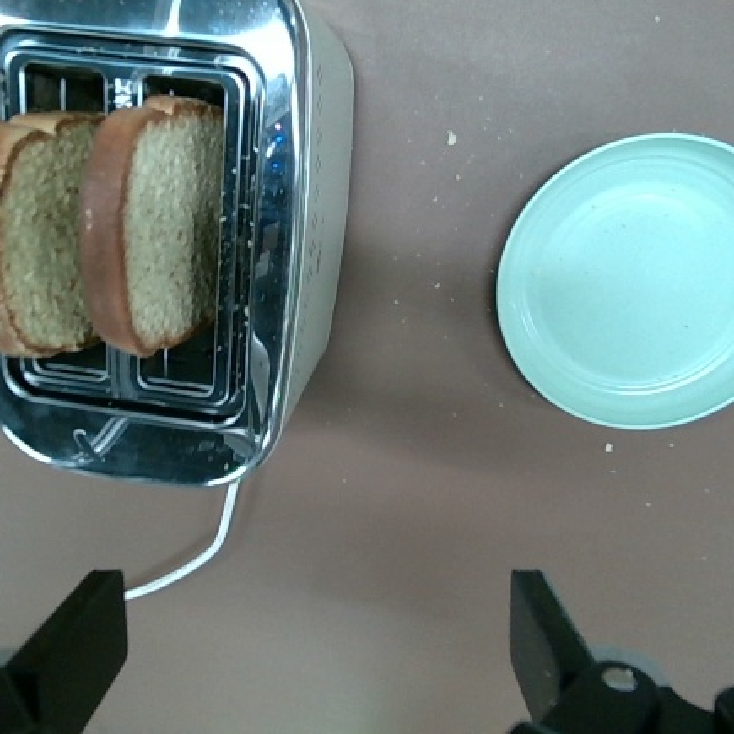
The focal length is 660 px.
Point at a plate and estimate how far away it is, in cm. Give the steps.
Position in the image: (653, 270)
Opposite edges: (653, 135), (653, 427)
Apparent span = 427 - 135 = 292 px
True span ≈ 19.7 cm
Depth = focal length * true span / apparent span = 660 * 19.7 / 292 = 44.5 cm
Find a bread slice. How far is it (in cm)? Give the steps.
Position in the image: (21, 167)
Opposite edges: (23, 355), (28, 115)
Apparent span = sqrt((28 - 23)^2 + (355 - 115)^2) = 240 px
True span ≈ 9.9 cm
Depth = focal length * true span / apparent span = 660 * 9.9 / 240 = 27.2 cm
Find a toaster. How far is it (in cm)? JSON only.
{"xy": [88, 17], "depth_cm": 26.2}
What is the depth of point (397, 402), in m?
0.495
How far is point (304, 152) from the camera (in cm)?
27.9
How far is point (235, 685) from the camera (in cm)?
59.0
